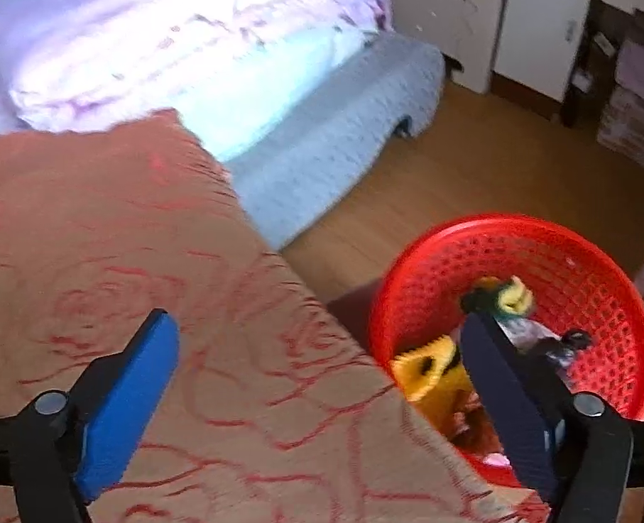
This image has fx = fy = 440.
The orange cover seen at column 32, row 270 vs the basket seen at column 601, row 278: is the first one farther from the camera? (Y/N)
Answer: N
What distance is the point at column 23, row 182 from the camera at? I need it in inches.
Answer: 11.1 inches
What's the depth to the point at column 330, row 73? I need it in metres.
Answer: 0.957 metres
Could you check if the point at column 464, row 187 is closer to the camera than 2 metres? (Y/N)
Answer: Y
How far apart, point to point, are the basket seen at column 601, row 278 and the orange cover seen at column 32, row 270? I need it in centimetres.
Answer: 39.8 centimetres
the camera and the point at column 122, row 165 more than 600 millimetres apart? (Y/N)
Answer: N
